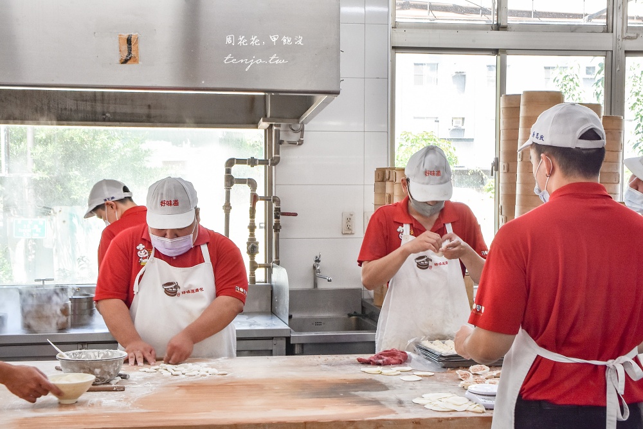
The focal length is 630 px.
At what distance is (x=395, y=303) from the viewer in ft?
9.95

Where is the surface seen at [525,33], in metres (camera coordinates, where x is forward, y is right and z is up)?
(4.71, 1.53, 1.36)

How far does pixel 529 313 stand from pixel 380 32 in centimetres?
323

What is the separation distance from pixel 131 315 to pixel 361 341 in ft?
4.55

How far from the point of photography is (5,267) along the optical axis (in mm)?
4191

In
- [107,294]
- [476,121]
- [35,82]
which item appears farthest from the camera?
[476,121]

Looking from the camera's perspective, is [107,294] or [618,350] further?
[107,294]

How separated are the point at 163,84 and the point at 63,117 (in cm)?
216

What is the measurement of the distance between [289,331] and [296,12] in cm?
192

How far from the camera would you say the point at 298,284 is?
444 cm

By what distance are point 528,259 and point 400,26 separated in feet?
11.1

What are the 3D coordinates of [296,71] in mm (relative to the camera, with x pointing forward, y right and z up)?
(2334, -94, 532)

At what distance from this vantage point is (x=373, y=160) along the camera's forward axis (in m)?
4.49

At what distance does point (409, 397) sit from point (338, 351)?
5.21 ft

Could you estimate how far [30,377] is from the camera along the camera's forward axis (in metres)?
1.91

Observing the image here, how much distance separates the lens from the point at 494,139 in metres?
4.81

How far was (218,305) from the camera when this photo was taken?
109 inches

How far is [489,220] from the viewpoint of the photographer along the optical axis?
482 centimetres

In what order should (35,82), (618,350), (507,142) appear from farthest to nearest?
(507,142) → (35,82) → (618,350)

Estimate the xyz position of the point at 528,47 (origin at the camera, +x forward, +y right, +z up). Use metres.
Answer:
(4.73, 1.56, 1.26)

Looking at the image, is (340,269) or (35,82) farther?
(340,269)

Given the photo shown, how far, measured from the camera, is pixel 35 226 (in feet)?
13.8

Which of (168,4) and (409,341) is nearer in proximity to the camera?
(168,4)
